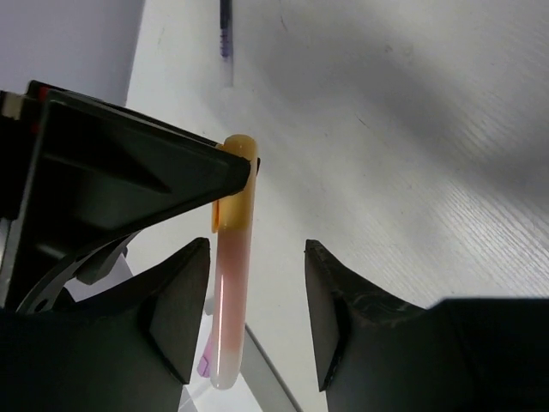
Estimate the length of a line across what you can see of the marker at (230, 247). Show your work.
Actual span ≈ 12.1 cm
Edges: (219, 388), (239, 134)
Span in the image = √((239 - 219)² + (388 - 134)²) = 255 px
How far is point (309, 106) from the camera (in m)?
0.290
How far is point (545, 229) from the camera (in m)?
0.191
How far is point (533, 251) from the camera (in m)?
0.197
